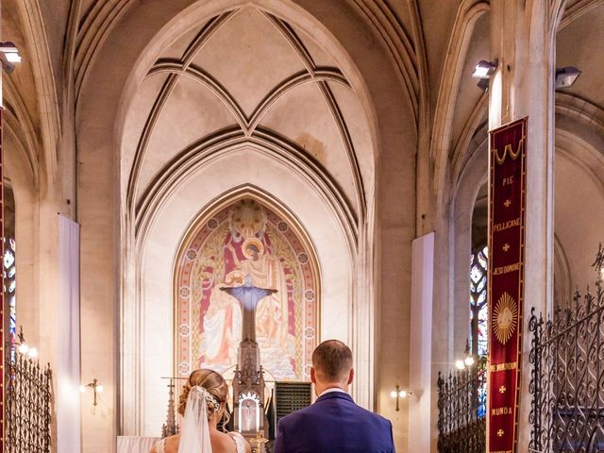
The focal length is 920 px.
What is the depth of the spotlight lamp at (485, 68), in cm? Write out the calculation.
Edge pixels: (473, 69), (496, 69)
Real span ≈ 26.5 cm
Span in pixels = 496 - 473 = 23 px
Depth = focal length * real span / span in pixels = 920 * 26.5 / 23 = 1060.0 cm
